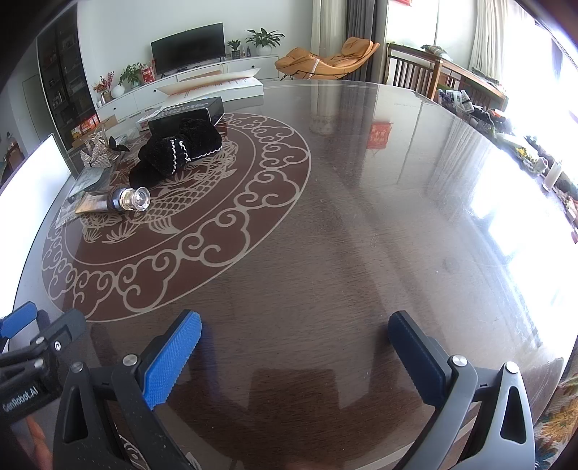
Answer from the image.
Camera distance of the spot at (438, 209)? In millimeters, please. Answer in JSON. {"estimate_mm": 166}
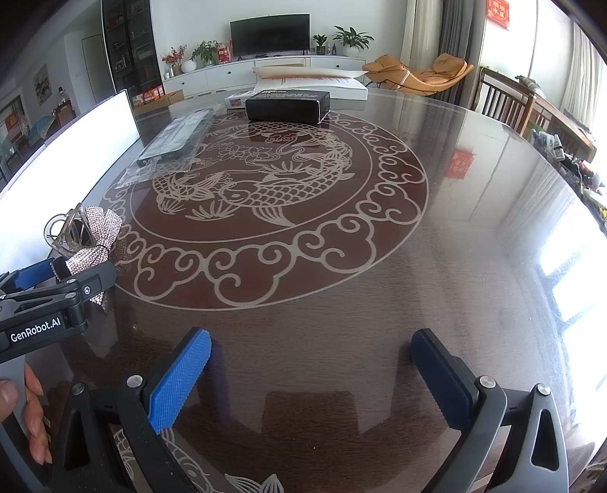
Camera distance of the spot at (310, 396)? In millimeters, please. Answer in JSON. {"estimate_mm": 93}
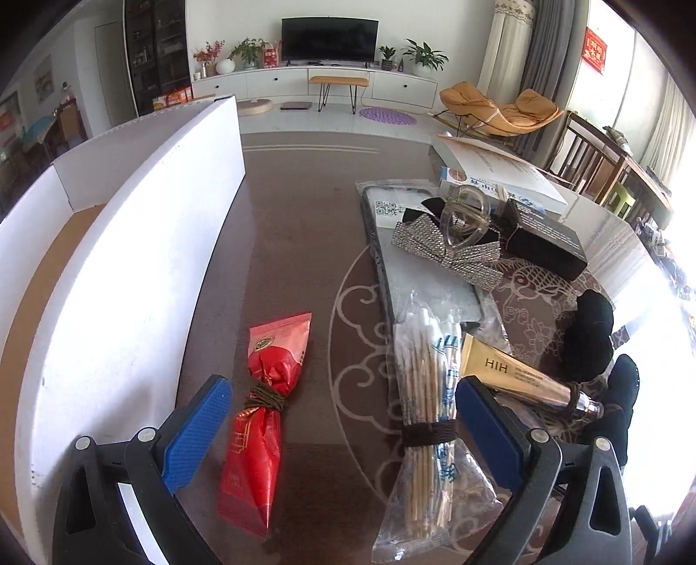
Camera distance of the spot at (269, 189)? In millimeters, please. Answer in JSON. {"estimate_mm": 256}
